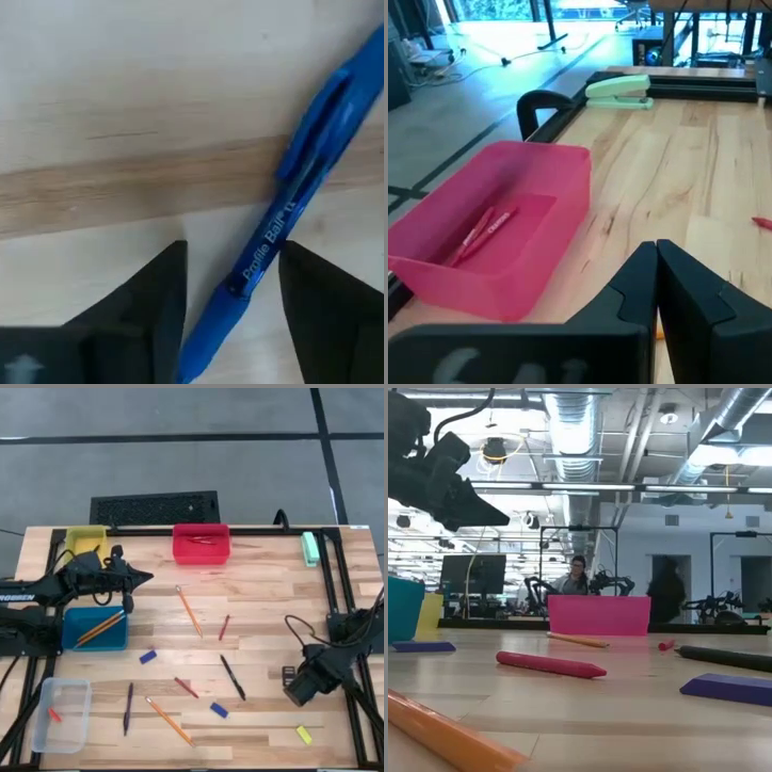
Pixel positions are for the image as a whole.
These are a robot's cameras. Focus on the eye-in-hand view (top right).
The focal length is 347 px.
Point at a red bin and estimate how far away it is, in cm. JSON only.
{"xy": [490, 240], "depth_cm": 35.9}
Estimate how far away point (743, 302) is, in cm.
6.6
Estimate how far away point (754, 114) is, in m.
0.566
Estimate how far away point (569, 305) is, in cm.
29.0
